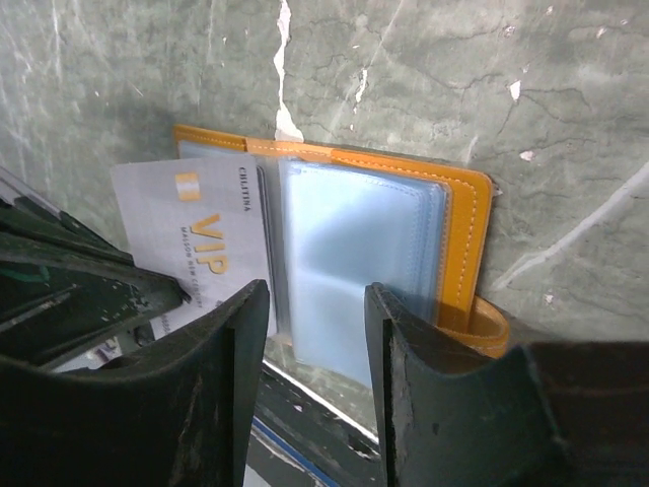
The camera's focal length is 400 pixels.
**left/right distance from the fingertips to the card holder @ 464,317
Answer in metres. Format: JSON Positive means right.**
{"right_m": 0.047}

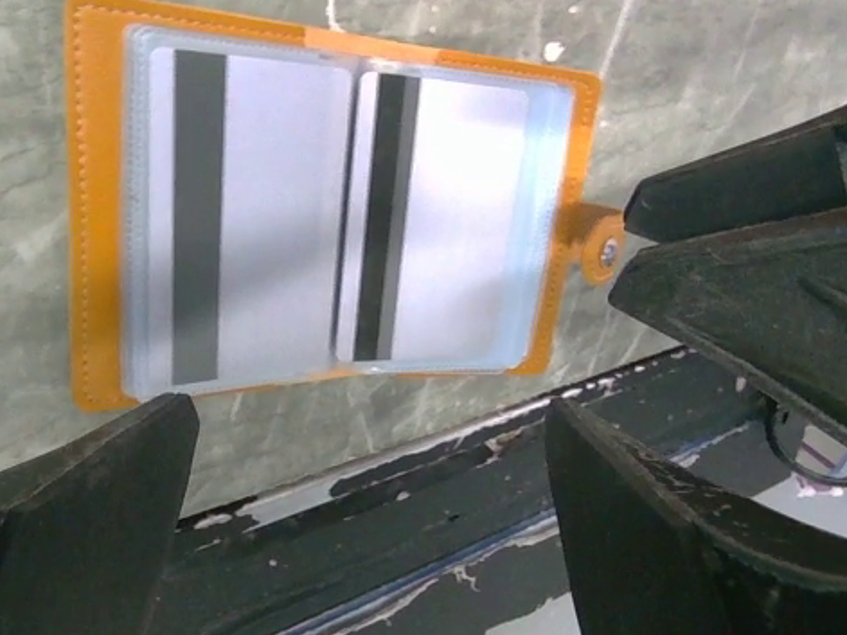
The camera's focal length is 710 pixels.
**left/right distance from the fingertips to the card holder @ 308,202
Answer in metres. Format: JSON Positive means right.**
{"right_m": -0.026}

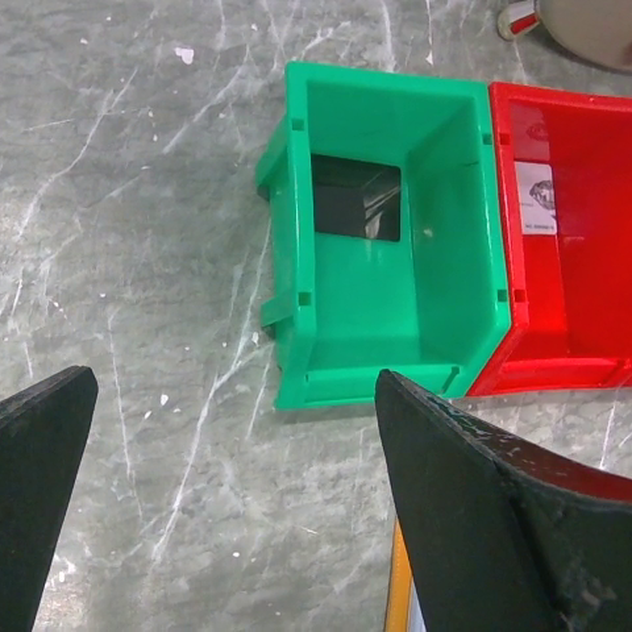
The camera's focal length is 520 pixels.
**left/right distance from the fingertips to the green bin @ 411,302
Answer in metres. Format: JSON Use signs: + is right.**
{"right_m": 0.103}

